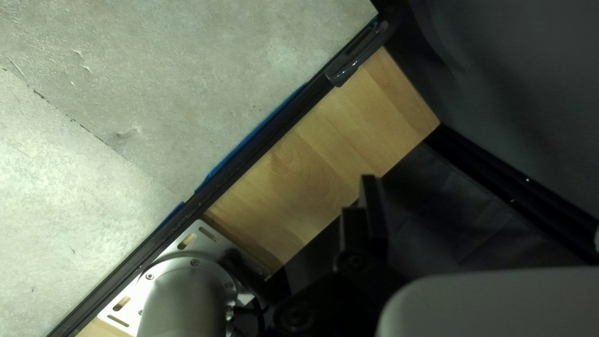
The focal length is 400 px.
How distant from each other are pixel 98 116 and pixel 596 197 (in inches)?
22.04

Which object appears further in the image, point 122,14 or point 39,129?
point 39,129

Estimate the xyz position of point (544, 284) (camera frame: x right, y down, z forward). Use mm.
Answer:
(47, 22, 76)

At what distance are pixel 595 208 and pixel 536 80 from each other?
0.195m

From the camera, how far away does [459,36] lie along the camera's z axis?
0.482 metres

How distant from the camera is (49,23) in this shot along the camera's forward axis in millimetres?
391

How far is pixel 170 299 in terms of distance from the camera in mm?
443

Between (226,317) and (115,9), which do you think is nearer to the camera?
(115,9)

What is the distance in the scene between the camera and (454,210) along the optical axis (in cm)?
65.6

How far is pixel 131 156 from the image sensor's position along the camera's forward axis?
17.78 inches

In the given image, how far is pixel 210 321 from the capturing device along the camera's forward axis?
42.3 cm

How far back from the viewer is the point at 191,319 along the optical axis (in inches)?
16.34

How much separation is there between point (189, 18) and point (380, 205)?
352mm

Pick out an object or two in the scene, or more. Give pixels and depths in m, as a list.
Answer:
- wooden plank (312, 155): 0.492 m

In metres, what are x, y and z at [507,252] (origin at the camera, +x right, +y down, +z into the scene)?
(0.284, 0.114, 0.535)

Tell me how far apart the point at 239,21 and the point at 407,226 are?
47.1 centimetres

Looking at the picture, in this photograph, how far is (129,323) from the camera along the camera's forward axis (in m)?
0.529

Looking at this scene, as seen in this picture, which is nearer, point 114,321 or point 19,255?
point 19,255
